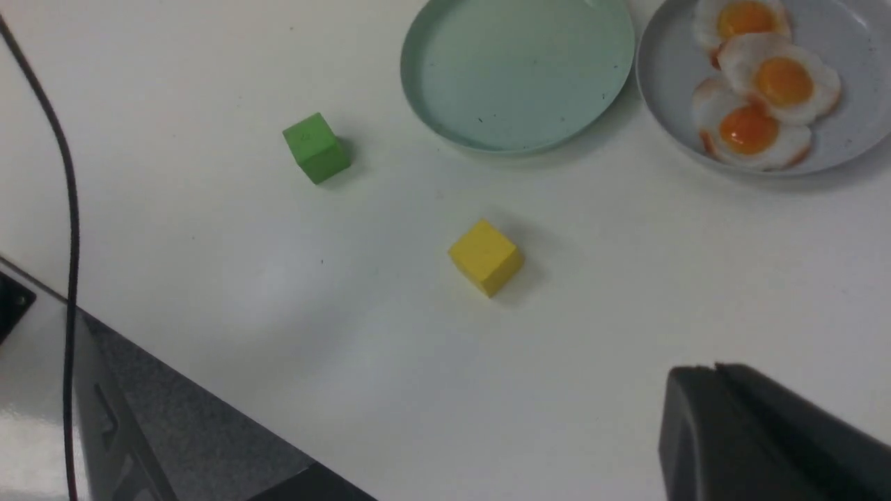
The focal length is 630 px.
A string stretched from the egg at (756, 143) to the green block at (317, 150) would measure 32.2 cm.
